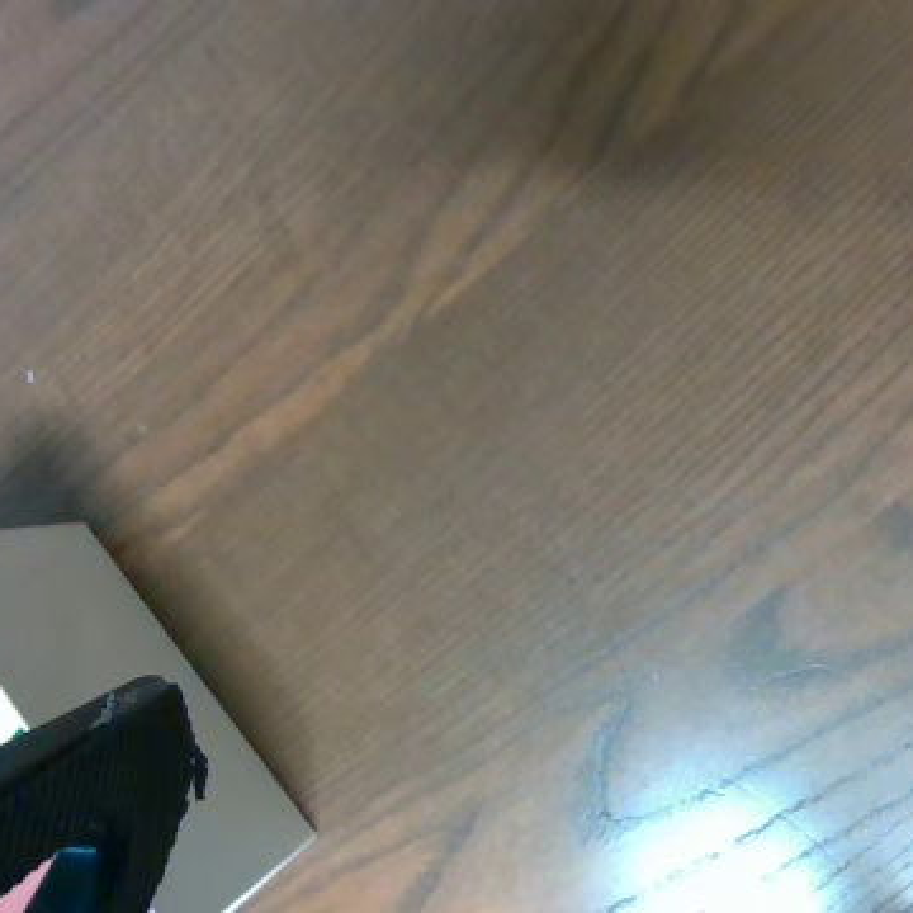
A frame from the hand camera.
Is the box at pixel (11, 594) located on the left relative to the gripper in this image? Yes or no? Yes
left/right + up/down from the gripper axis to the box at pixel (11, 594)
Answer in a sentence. It's 231 millimetres left and 119 millimetres down in the gripper's frame.
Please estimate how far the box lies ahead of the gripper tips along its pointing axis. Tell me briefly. It's 204 millimetres.
